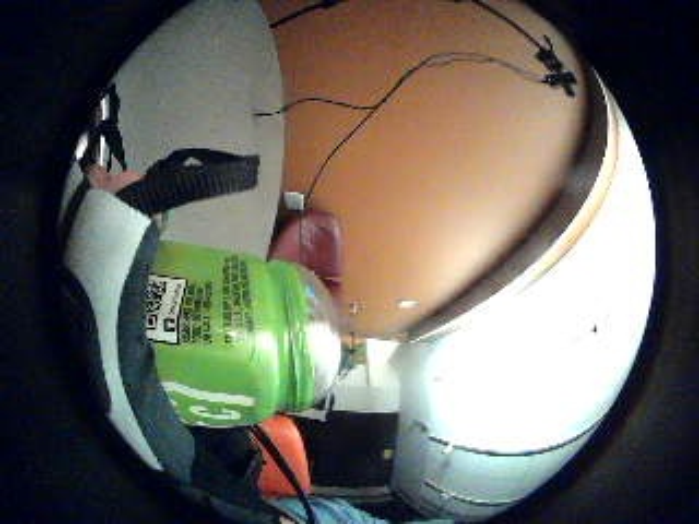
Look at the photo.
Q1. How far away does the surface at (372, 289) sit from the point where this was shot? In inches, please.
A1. 51.3

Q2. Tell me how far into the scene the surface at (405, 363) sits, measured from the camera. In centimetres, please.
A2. 241.6

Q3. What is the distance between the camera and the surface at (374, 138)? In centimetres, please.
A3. 54.5

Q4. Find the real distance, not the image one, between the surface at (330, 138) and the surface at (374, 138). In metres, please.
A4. 0.169

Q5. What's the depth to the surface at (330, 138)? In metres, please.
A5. 0.558

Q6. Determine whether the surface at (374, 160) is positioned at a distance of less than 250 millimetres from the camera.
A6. no

